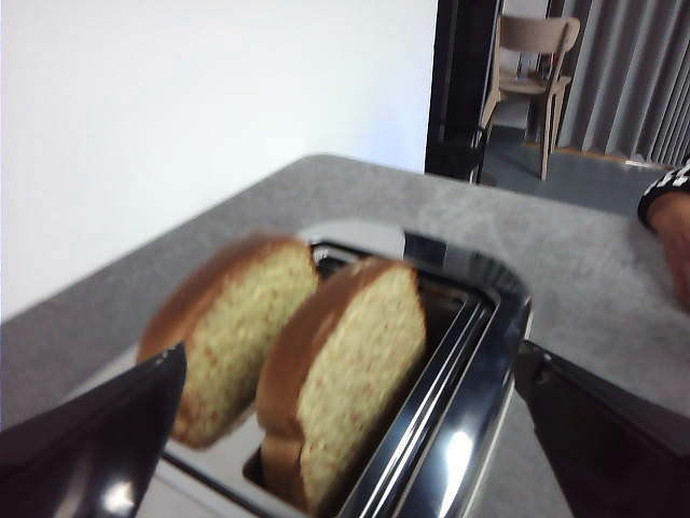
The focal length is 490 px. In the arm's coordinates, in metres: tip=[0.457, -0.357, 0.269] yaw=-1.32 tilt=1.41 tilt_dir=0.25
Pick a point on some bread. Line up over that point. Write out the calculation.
Bread: at (339, 360)
Spot straight below the gripper: (357, 504)
Error right in the picture ≈ -0.006 m
Error up in the picture ≈ 0.038 m
Picture right, in the arm's axes = (cos(yaw), sin(yaw)) = (cos(-1.32), sin(-1.32)) = (0.248, -0.969)
Picture up, in the arm's axes = (-sin(yaw), cos(yaw)) = (0.969, 0.248)
Move = error right · picture right + error up · picture up = -0.006 · (0.248, -0.969) + 0.038 · (0.969, 0.248) = (0.035, 0.015) m
Goal = tip + move = (0.457, -0.357) + (0.035, 0.015) = (0.492, -0.342) m
Length of the move = √(0.035² + 0.015²) = 0.038 m
Already lined up (within 0.02 m)? 0.038 ≥ 0.02, so no
